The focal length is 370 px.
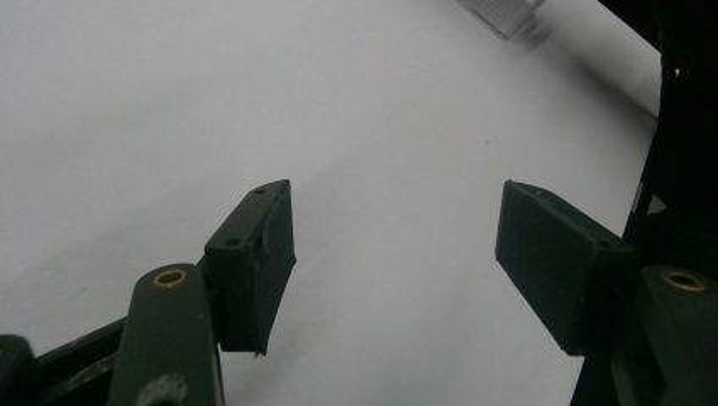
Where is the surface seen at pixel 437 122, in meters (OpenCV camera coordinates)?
(0.051, -0.053, 0.239)

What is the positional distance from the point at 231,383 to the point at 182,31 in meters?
0.18

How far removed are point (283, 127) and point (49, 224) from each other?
106 mm

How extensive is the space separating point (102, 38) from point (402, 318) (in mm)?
198

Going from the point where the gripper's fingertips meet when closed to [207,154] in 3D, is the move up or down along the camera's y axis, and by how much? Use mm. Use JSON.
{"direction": "up", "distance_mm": 24}

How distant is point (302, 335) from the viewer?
149 millimetres

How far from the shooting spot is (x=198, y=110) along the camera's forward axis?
0.588ft

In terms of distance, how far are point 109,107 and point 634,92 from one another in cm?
44.9

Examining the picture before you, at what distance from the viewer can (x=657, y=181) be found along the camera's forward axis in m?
0.31

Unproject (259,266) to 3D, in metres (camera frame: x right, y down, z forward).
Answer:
(-0.020, 0.013, 0.074)

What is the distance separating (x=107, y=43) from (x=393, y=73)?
16.1 centimetres

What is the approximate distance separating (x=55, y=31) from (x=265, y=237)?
0.579 ft

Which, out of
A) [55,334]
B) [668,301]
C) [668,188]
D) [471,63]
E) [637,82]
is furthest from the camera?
[637,82]

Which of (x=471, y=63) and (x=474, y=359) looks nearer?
(x=474, y=359)

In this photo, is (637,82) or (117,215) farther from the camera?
(637,82)

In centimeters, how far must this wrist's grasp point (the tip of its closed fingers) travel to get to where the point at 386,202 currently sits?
8.4

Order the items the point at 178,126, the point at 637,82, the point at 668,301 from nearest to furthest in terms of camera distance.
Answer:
the point at 668,301
the point at 178,126
the point at 637,82

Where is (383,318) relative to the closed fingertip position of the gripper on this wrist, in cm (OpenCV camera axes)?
(0.1, 5.0, 5.4)

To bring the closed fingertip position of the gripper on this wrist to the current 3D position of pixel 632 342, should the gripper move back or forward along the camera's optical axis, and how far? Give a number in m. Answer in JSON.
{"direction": "back", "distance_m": 0.046}

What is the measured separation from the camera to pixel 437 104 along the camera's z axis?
0.25 m

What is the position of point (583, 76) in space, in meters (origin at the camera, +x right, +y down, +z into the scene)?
(0.212, -0.120, 0.345)

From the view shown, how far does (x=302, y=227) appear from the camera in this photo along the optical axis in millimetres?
171

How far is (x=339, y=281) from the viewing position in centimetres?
16.6

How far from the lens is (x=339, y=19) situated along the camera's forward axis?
0.824 ft

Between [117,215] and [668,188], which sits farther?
[668,188]

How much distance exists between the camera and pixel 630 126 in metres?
0.34

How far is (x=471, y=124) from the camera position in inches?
9.93
